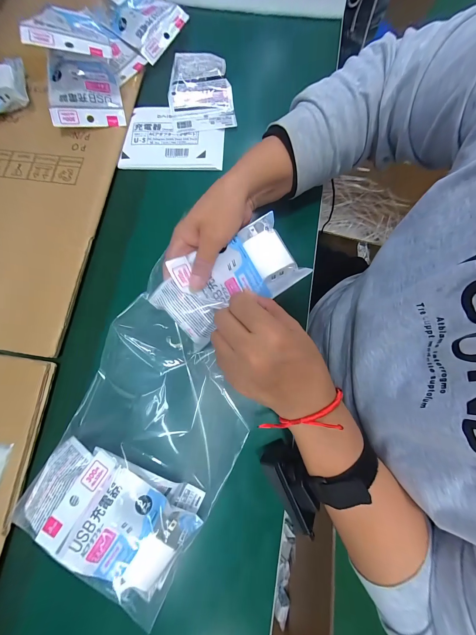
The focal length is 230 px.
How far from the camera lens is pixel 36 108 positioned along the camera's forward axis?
36.5cm

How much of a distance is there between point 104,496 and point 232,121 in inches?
20.29

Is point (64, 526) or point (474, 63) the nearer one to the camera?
point (474, 63)

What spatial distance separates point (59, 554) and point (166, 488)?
0.107 meters

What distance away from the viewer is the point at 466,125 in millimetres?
176

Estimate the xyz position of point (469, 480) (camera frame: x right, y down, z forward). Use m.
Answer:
(0.155, 0.109, 0.155)

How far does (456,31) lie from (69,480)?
524 millimetres

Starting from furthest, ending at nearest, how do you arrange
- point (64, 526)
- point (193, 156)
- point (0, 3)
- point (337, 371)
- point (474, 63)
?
point (0, 3), point (193, 156), point (337, 371), point (64, 526), point (474, 63)

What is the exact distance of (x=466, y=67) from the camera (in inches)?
6.61

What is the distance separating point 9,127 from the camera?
36.1 cm

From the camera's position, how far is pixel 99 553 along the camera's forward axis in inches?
8.83

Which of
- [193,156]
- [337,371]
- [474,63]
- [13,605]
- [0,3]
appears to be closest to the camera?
[474,63]

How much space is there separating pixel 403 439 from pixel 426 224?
0.613 feet

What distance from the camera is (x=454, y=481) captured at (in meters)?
0.162

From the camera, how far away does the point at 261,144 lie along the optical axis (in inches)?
9.55

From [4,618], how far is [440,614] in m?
0.917

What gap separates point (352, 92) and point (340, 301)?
233 mm

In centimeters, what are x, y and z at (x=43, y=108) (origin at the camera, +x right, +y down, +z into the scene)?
(-30.8, -33.0, 36.5)

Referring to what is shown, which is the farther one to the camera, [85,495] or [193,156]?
[193,156]

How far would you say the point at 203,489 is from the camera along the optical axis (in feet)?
0.859

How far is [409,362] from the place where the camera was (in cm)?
21.6

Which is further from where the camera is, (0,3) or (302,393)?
(0,3)

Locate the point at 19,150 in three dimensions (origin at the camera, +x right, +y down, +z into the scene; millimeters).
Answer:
(-330, -253, 350)
